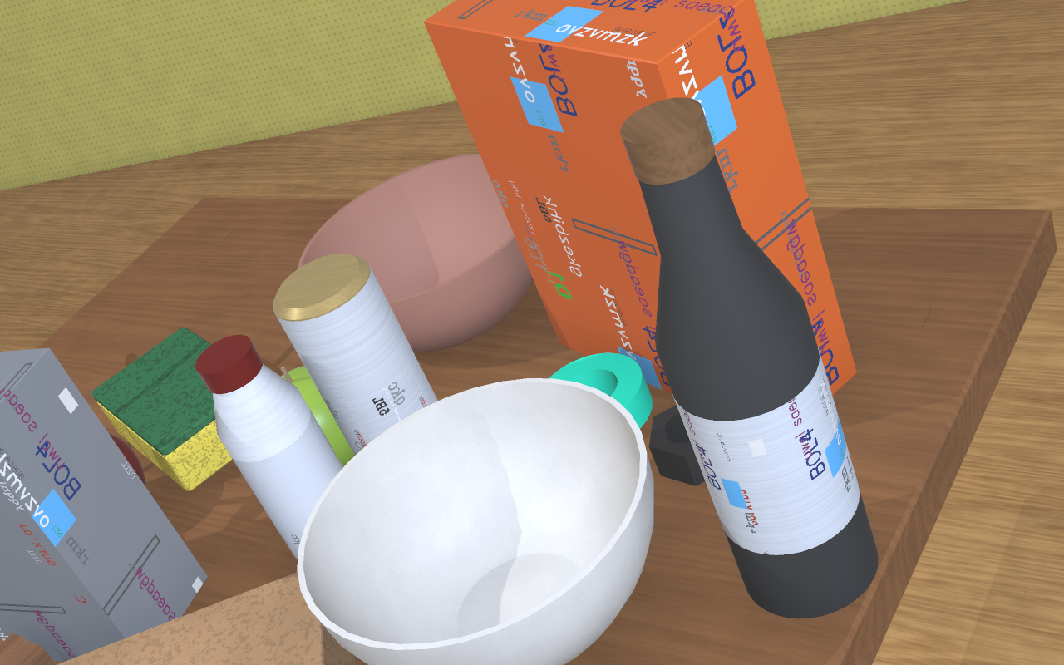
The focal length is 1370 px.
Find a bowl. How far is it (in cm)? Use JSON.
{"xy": [432, 248], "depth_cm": 91.2}
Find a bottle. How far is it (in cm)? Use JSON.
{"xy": [748, 380], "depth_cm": 50.8}
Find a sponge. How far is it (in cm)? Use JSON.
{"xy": [167, 410], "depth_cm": 83.1}
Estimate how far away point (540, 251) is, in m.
0.75
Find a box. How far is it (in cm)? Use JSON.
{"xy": [577, 169], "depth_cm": 66.1}
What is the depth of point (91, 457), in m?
0.68
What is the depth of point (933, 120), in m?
2.57
